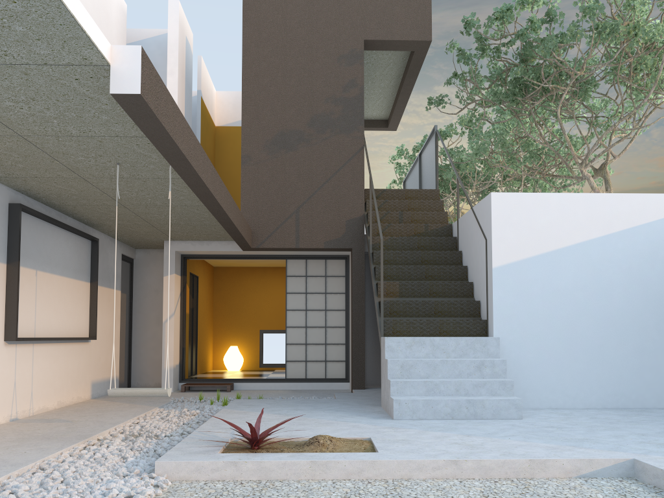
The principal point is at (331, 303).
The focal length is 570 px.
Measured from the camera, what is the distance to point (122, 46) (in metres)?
2.95

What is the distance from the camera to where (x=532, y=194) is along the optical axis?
6.01m

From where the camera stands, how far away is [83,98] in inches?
132

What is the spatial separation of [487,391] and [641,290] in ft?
7.00

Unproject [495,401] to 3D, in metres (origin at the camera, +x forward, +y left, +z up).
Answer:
(5.11, -1.46, -0.87)

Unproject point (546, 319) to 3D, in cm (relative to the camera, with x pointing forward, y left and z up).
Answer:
(593, -223, -17)

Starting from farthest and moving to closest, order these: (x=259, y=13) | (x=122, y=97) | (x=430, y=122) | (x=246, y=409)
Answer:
1. (x=430, y=122)
2. (x=259, y=13)
3. (x=246, y=409)
4. (x=122, y=97)

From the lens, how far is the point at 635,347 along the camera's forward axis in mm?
5944

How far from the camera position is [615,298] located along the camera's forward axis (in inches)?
235

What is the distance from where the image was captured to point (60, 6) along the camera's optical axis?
7.90ft

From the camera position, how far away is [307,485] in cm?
327

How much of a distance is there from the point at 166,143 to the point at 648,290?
5.02m

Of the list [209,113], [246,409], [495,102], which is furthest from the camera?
[209,113]

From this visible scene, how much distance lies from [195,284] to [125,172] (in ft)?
16.6

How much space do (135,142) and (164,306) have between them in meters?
4.45

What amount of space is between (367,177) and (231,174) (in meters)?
9.80

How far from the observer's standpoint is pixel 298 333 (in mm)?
8762

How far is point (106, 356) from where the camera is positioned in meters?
7.84

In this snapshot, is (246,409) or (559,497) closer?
(559,497)

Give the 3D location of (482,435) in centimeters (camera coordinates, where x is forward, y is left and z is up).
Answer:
(427, -113, -99)

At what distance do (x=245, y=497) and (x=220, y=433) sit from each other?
138 cm

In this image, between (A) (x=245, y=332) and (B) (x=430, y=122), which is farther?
(B) (x=430, y=122)

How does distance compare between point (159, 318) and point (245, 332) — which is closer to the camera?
point (159, 318)
